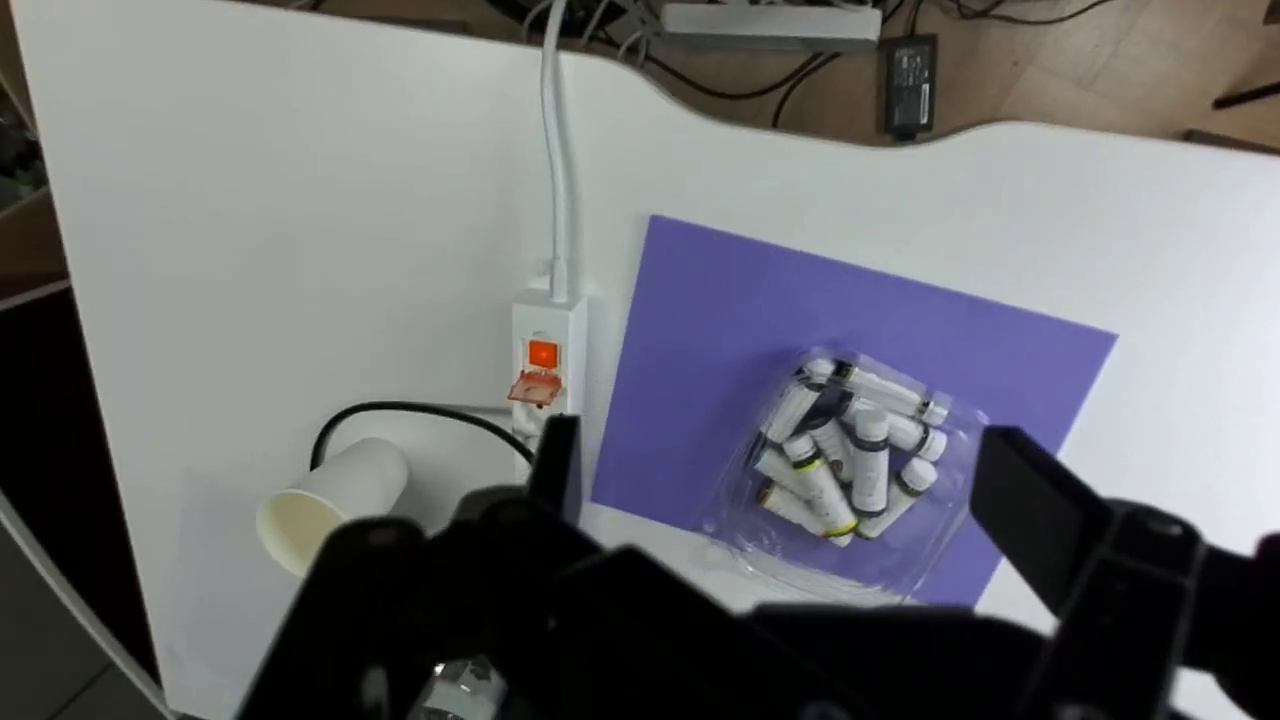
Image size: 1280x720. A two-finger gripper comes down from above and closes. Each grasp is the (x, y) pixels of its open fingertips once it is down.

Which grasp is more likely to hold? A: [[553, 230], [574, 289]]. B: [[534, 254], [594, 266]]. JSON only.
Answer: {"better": "B", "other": "too_narrow"}

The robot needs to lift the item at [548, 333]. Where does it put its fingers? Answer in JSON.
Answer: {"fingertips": [[498, 307], [612, 322]]}

